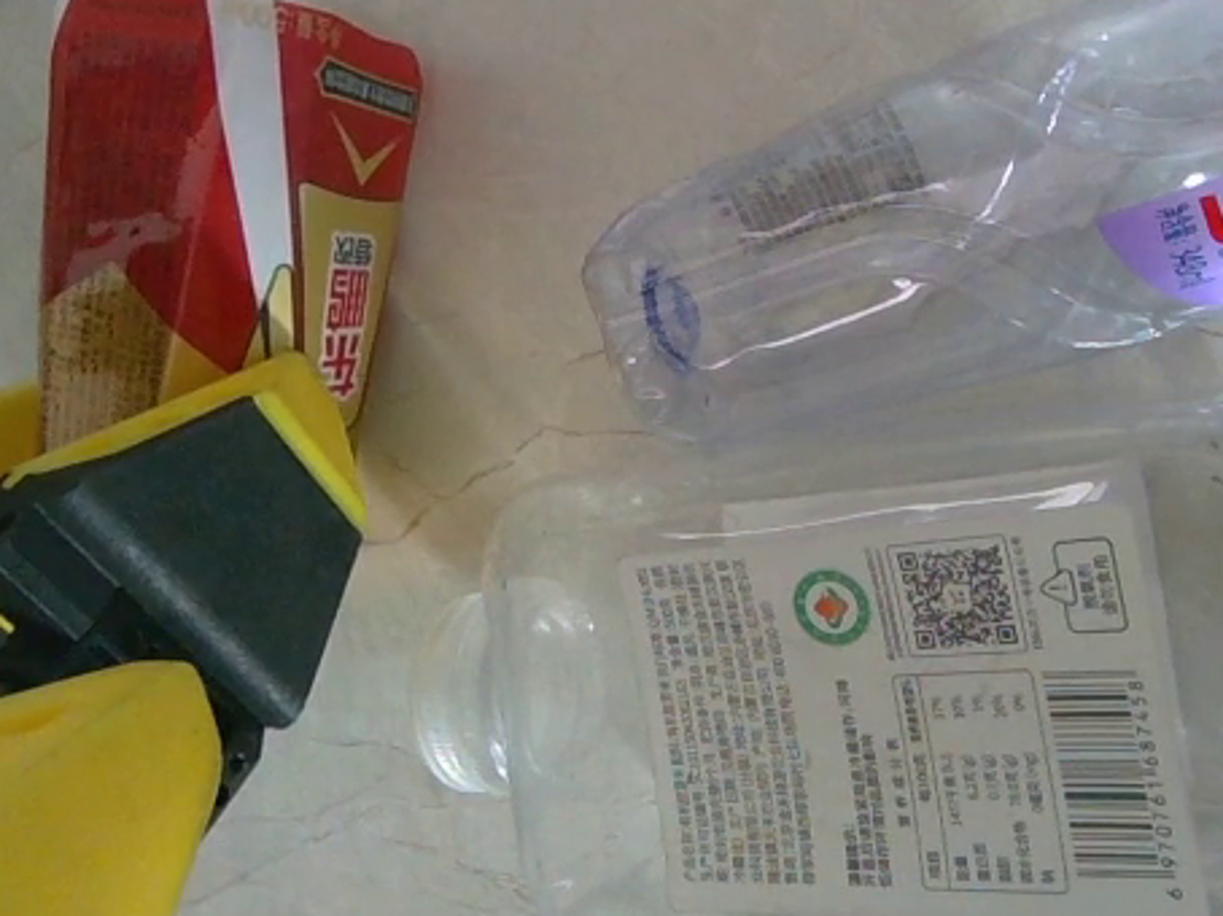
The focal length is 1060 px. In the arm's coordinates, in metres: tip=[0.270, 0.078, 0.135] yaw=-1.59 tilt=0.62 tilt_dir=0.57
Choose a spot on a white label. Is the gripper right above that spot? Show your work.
White label: at (922, 688)
Where the gripper would land: (916, 563)
Error right in the picture ≈ 0.000 m
Error up in the picture ≈ -0.019 m
Picture right, in the arm's axes = (cos(yaw), sin(yaw)) = (cos(-1.59), sin(-1.59)) = (-0.019, -1.000)
Picture up, in the arm's axes = (-sin(yaw), cos(yaw)) = (1.000, -0.019)
Move = error right × picture right + error up × picture up = 0.000 × (-0.019, -1.000) + (-0.019) × (1.000, -0.019) = (-0.019, 0.000) m
Goal = tip + move = (0.270, 0.078) + (-0.019, 0.000) = (0.251, 0.078) m
Distance to move = √((-0.019)² + 0.000²) = 0.019 m
Lined up (within 0.02 m)? 0.019 < 0.02, so yes
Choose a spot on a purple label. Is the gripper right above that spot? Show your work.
Purple label: at (1138, 203)
Where the gripper would land: (916, 563)
Error right in the picture ≈ 0.033 m
Error up in the picture ≈ 0.054 m
Picture right, in the arm's axes = (cos(yaw), sin(yaw)) = (cos(-1.59), sin(-1.59)) = (-0.019, -1.000)
Picture up, in the arm's axes = (-sin(yaw), cos(yaw)) = (1.000, -0.019)
Move = error right × picture right + error up × picture up = 0.033 × (-0.019, -1.000) + 0.054 × (1.000, -0.019) = (0.053, -0.034) m
Goal = tip + move = (0.270, 0.078) + (0.053, -0.034) = (0.323, 0.044) m
Distance to move = √(0.053² + (-0.034)²) = 0.063 m
Lined up (within 0.02 m)? 0.063 ≥ 0.02, so no
